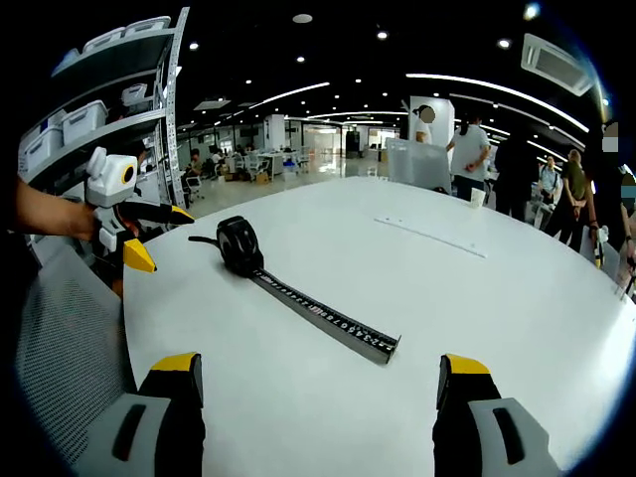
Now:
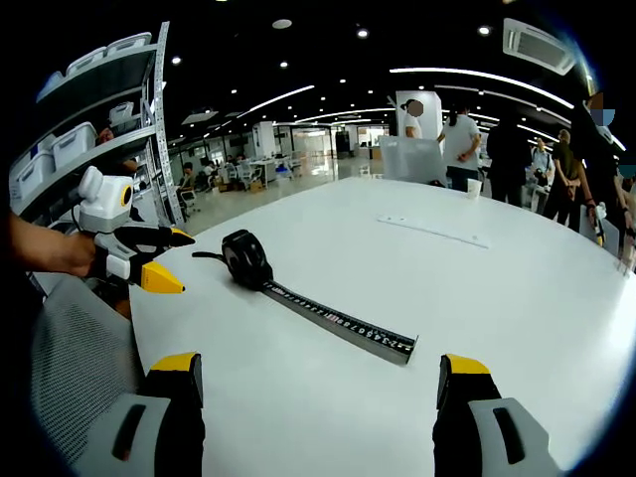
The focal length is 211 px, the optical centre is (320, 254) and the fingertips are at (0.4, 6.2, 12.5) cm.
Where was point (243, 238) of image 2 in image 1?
[238, 223]
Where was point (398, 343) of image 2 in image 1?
[379, 342]
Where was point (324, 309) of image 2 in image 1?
[309, 301]
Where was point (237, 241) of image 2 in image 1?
[230, 227]
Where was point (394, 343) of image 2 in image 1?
[375, 341]
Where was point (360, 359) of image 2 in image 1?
[342, 355]
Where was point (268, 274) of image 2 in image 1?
[259, 262]
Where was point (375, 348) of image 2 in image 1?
[356, 344]
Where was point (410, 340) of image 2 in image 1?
[393, 340]
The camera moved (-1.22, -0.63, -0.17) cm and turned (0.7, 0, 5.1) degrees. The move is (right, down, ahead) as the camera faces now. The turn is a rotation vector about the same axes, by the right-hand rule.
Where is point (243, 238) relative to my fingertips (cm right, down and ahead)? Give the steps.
In image 1: (238, 223)
Lens distortion: small
With the camera's turn undone = (238, 223) rotated by (-0.7, 0, -5.1) degrees = (236, 233)
Parallax in x = 236 - 243 = -7 px, too small to triangulate
Depth ≈ 29.7 cm
Right of the camera ≈ -11.3 cm
Down from the camera ≈ -2.4 cm
Offset = (right, down, depth) - fingertips = (-11.3, -2.4, 29.7) - (0.4, 6.2, 12.5) = (-11.7, -8.6, 17.2) cm
If I closed now, would that point be between the fingertips? no
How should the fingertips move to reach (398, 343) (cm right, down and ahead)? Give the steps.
In image 1: (379, 342)
Lens distortion: too large to triangulate
Depth ≈ 19.2 cm
Right of the camera ≈ 8.0 cm
Down from the camera ≈ 9.1 cm
Offset = (right, down, depth) - fingertips = (8.0, 9.1, 19.2) - (0.4, 6.2, 12.5) = (7.6, 2.9, 6.7) cm
If I closed now, would that point be between the fingertips? no
